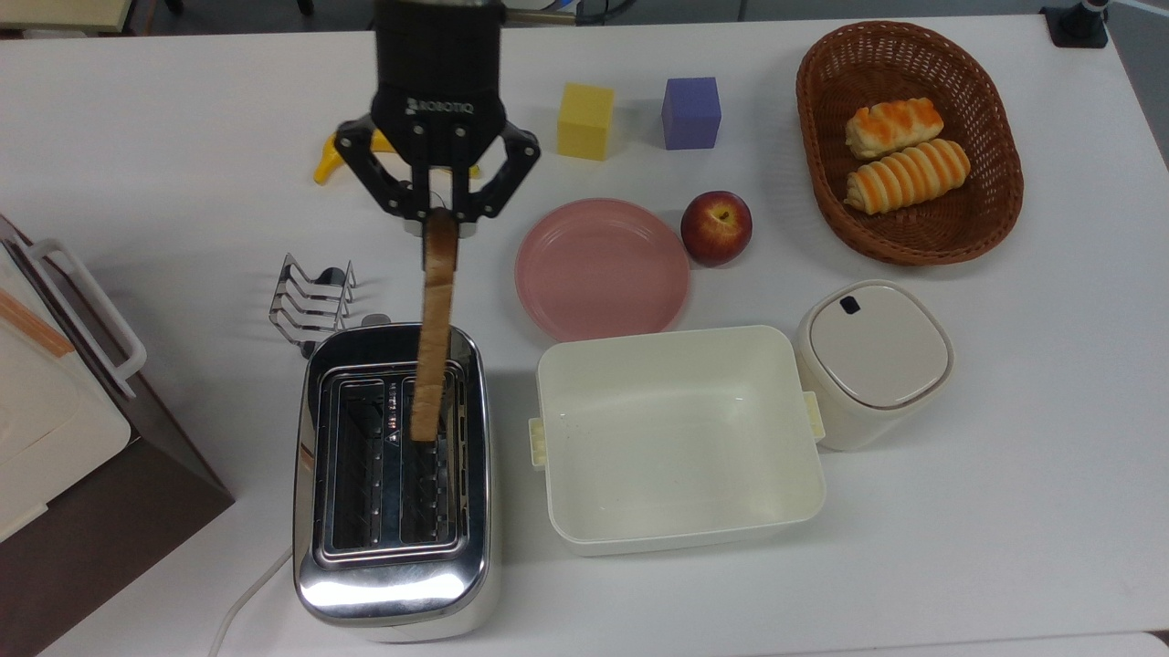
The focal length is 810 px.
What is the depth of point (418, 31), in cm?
45.2
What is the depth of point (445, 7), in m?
0.488
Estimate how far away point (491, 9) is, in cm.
47.6
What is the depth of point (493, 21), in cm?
46.9
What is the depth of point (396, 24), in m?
0.454
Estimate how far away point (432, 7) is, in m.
0.487
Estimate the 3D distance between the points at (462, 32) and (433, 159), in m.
0.088
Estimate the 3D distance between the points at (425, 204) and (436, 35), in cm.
11.4
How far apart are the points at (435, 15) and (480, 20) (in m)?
0.027
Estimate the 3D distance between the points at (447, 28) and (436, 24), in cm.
0.7
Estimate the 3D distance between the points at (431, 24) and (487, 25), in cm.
3.3
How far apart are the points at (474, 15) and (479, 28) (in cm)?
0.8
